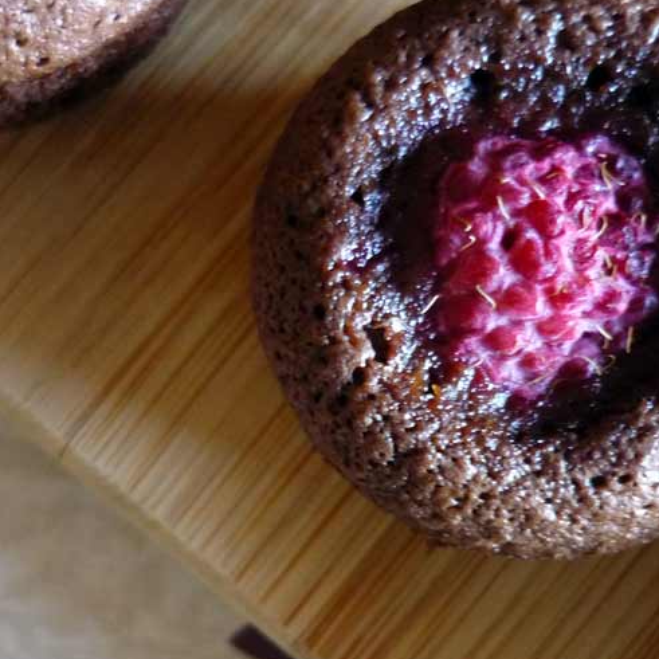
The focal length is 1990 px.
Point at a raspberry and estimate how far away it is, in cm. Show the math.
Pixel: (542, 261)
Endpoints: (510, 395), (572, 142)
Apparent size = sqrt((572 - 510)^2 + (395 - 142)^2) = 260 px
Real size: about 2.1 cm
Depth = focal length * real size / apparent size = 1990 * 2.1 / 260 = 16.1 cm
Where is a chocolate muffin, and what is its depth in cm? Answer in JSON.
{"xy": [550, 263], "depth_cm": 16.0}
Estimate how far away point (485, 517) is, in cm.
16.7
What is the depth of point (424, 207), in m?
0.165
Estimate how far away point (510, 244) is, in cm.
16.0
